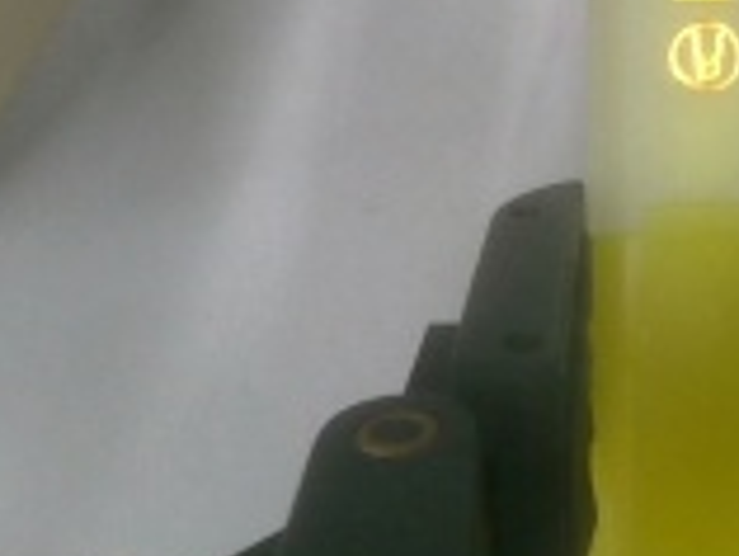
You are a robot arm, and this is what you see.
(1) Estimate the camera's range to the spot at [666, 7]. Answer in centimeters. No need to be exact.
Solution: 8 centimeters
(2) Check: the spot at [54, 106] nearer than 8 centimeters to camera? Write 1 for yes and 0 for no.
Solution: 0
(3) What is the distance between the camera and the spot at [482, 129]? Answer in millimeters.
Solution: 157 millimeters
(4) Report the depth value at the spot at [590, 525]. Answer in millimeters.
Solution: 79 millimeters
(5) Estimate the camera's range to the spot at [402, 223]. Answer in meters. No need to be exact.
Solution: 0.16 meters
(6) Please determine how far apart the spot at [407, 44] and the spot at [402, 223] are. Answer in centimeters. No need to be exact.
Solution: 3 centimeters
